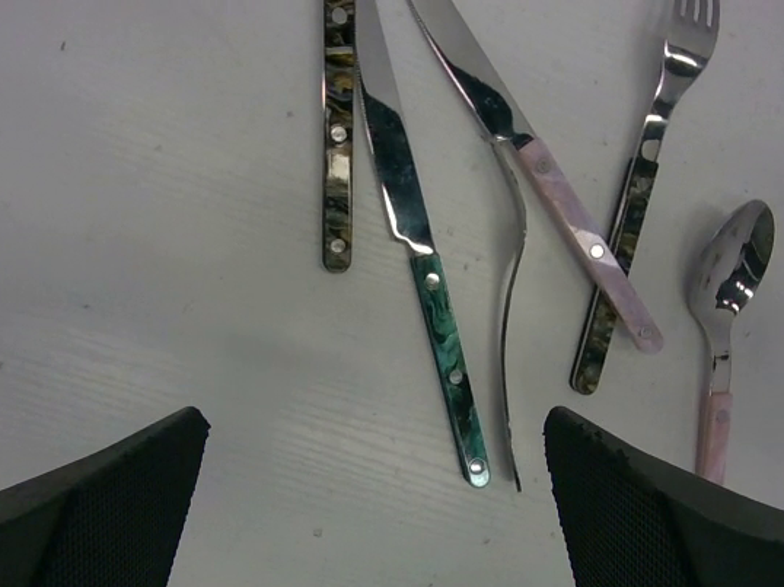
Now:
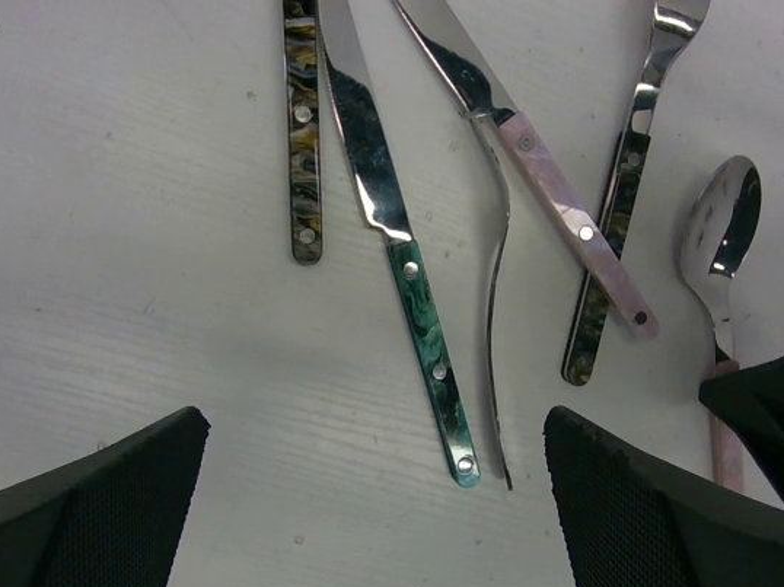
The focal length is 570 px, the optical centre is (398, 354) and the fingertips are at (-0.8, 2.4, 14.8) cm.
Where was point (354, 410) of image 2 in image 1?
[374, 410]
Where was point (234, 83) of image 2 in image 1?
[275, 103]
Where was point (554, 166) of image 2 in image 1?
[568, 188]
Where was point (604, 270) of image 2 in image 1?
[612, 285]
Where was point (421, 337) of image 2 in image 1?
[440, 343]
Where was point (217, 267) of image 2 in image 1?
[253, 272]
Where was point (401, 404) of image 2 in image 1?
[418, 406]
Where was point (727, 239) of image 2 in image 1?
[735, 276]
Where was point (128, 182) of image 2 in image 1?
[174, 191]
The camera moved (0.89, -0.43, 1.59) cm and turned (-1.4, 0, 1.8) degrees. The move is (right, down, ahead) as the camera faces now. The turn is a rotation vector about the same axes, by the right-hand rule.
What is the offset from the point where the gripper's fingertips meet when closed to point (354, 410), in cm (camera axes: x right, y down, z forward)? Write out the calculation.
Same point in image 1: (374, 410)
Lens distortion: small
Without the rotation = (374, 410) rotated by (1.4, 0, -1.8) degrees = (376, 397)
Parallax in x = 376 - 354 = 22 px
Pixels from centre = 376 - 398 = -22 px
Depth = (focal length * move right - pixels from centre * move ahead) / parallax = (570 * 0.89 - (-22) * 1.59) / 22 = (507.3 - (-34.98)) / 22 = 542.28 / 22 = 24.6 cm
Right of the camera = (x - centre x) * depth / focal length = (354 - 398) * 24.6 / 570 = -1.9 cm
Down from the camera = (y - centre y) * depth / focal length = (410 - 354) * 24.6 / 570 = 2.4 cm
From the fingertips = (right, down, depth) - fingertips = (-1.9, 2.4, 24.6) - (-0.8, 2.4, 14.8) = (-1.1, 0.0, 9.8) cm
Is that point where the fingertips would close? no
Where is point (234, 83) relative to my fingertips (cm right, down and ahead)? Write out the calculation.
Same point in image 1: (275, 103)
Lens distortion: small
Without the rotation = (275, 103) rotated by (1.4, 0, -1.8) degrees = (266, 90)
Parallax in x = 266 - 234 = 32 px
Pixels from centre = 266 - 398 = -132 px
Depth = (focal length * move right - pixels from centre * move ahead) / parallax = (570 * 0.89 - (-132) * 1.59) / 32 = (507.3 - (-209.88)) / 32 = 717.18 / 32 = 22.4 cm
Right of the camera ~ -6.5 cm
Down from the camera ~ -10.8 cm
From the fingertips = (right, down, depth) - fingertips = (-6.5, -10.8, 22.4) - (-0.8, 2.4, 14.8) = (-5.7, -13.2, 7.6) cm
Is that point where the fingertips would close? no
